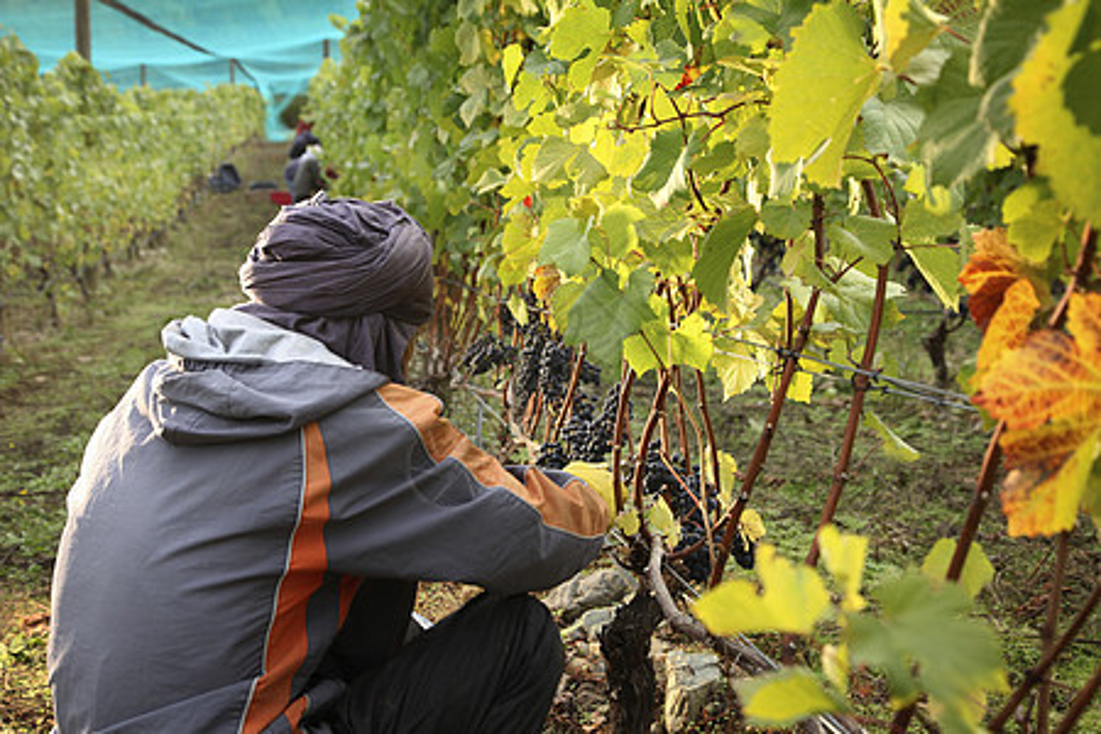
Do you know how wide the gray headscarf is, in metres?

Around 0.25 meters, I'd say.

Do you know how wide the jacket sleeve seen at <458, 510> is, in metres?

Around 0.17 meters, I'd say.

